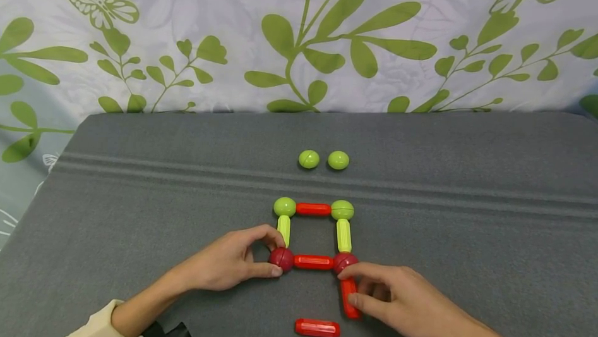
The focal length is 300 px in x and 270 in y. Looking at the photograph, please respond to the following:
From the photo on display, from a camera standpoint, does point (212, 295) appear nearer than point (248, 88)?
Yes

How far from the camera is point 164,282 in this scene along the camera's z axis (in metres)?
0.32

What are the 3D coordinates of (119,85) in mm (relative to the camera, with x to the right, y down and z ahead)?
(-367, -188, 560)

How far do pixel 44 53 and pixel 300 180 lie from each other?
1.755 feet

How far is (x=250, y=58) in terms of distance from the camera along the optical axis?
0.50 m

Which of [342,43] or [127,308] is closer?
[127,308]

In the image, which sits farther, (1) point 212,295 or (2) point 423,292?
(1) point 212,295

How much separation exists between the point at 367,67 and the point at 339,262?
35.5cm

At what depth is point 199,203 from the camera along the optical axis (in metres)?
0.48

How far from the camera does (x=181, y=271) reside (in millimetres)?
328

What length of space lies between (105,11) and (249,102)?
0.969ft

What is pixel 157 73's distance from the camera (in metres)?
0.52

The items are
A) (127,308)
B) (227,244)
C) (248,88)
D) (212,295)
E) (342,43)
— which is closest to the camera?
(127,308)

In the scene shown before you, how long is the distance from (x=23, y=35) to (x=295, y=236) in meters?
0.58

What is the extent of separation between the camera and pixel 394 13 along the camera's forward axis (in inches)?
17.03

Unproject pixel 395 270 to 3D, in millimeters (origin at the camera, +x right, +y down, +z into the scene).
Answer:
(105, 125, 351)

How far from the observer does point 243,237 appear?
1.229 ft

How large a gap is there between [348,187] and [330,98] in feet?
0.67

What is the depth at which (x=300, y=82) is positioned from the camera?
21.92 inches

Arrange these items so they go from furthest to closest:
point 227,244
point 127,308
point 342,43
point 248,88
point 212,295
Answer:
1. point 248,88
2. point 342,43
3. point 212,295
4. point 227,244
5. point 127,308

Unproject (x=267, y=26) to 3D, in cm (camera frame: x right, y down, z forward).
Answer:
(-5.0, -24.8, 45.1)

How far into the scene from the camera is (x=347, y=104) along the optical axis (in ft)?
1.97

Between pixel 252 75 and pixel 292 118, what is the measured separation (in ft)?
0.40
